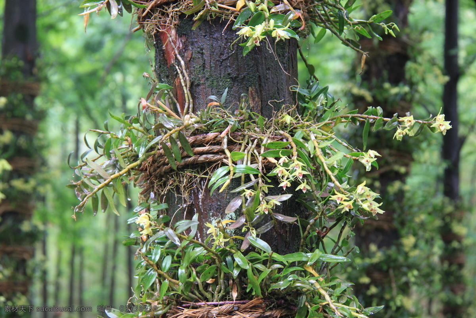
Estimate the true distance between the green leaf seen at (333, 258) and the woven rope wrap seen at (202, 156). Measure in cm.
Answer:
21.2 cm
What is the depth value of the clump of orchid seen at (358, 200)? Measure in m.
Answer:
0.690 m
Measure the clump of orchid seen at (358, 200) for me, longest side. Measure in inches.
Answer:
2.5 in
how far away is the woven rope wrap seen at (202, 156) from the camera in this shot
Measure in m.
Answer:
0.734 m
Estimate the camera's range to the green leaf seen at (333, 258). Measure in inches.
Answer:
28.0 in
